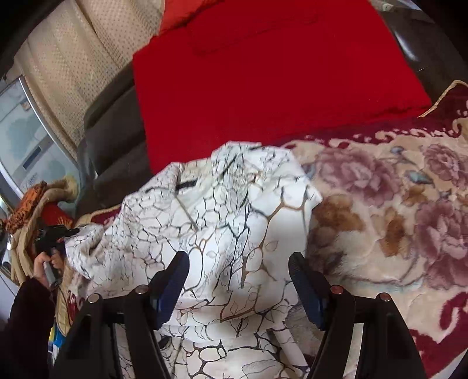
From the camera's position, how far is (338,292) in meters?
0.07

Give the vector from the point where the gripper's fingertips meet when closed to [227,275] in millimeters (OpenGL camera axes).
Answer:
(-10, -34, -38)

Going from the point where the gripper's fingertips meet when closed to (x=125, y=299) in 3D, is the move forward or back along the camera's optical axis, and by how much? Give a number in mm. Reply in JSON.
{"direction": "back", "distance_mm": 66}

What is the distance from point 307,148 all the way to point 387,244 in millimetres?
197

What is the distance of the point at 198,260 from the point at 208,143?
0.33m

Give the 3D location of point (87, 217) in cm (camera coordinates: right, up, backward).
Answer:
(-69.1, -6.0, -61.1)

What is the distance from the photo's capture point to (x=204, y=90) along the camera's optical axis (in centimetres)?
42.0

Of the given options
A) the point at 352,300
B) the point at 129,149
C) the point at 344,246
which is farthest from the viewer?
the point at 129,149

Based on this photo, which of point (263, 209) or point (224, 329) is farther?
point (263, 209)

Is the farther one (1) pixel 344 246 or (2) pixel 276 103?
(2) pixel 276 103

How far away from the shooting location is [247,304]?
134 millimetres

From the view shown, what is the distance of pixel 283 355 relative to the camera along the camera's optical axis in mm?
110

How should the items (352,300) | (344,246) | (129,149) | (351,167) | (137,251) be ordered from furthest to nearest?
1. (129,149)
2. (137,251)
3. (351,167)
4. (344,246)
5. (352,300)

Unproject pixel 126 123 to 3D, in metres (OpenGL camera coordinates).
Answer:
(-0.416, 0.307, -0.531)

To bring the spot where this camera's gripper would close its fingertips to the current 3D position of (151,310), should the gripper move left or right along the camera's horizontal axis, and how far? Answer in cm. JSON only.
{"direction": "left", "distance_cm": 4.0}

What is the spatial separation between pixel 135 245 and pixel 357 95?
58.6 cm

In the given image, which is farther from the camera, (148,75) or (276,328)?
(148,75)

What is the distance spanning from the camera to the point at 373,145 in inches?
9.21

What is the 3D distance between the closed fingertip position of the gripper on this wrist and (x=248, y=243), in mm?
43

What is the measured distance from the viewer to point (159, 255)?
256 mm

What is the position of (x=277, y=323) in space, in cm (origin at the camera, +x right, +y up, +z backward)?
(3.3, -9.7, -12.1)

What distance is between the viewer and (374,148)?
8.98 inches

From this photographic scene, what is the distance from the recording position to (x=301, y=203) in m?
0.16

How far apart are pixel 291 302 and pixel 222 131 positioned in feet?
1.37

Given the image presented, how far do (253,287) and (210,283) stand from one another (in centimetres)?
6.4

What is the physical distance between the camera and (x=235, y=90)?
1.296 ft
